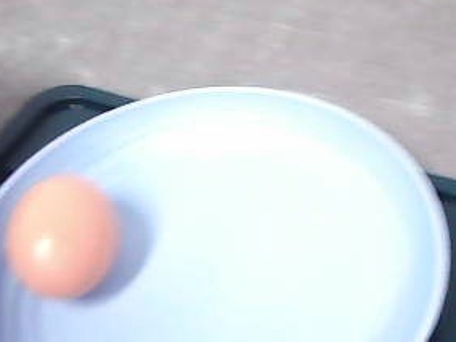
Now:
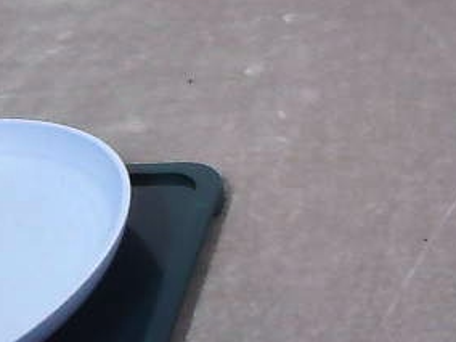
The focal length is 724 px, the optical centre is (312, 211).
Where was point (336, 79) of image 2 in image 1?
out of view
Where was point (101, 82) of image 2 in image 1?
[384, 30]
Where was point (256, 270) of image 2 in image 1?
out of view
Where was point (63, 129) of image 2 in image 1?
[369, 129]
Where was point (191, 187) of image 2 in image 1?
out of view
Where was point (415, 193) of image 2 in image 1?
out of view
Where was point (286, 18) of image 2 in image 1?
out of view
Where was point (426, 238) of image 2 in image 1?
out of view
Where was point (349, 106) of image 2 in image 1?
out of view
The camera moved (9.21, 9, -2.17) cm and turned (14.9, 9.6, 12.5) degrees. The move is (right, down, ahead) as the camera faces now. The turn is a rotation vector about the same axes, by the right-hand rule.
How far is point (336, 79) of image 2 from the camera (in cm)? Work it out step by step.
Match in image 1: out of view, so can't triangulate
Depth: about 44.1 cm
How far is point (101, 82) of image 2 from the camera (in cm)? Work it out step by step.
Match in image 1: (384, 30)
Lens distortion: small
Corrected for the turn = (384, 30) rotated by (-14.9, -9.6, -12.5) degrees = (243, 223)
Parallax in x = 243 - 101 = 142 px
Pixels from centre = 243 - 312 = -69 px
Depth = (focal length * move right - pixels from centre * move ahead) / parallax = (724 * 9.21 - (-69) * (-2.17)) / 142 = (6668.04 - 149.73) / 142 = 6518.31 / 142 = 45.9 cm
